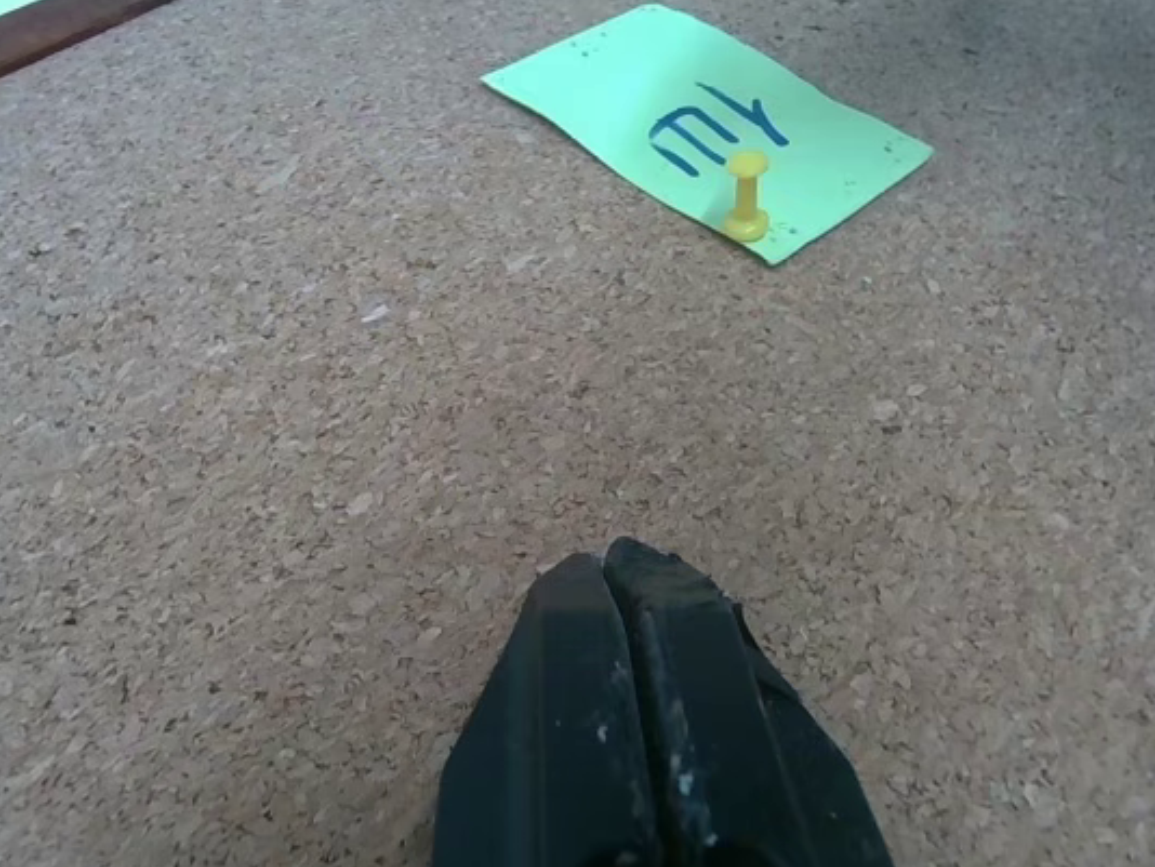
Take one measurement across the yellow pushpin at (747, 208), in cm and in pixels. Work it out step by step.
True span ≈ 1.5 cm
Edges: (745, 240), (751, 152)
Span in the image = sqrt((751 - 745)^2 + (240 - 152)^2) = 88 px
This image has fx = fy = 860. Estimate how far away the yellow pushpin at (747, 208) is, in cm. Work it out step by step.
Depth = focal length * true span / span in the image = 860 * 1.5 / 88 = 14.7 cm
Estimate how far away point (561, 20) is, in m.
0.19
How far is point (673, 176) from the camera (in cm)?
15.5
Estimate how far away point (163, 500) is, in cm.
11.4
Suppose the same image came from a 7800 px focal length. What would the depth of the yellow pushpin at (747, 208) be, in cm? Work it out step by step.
Depth = focal length * true span / span in the image = 7800 * 1.5 / 88 = 133.0 cm
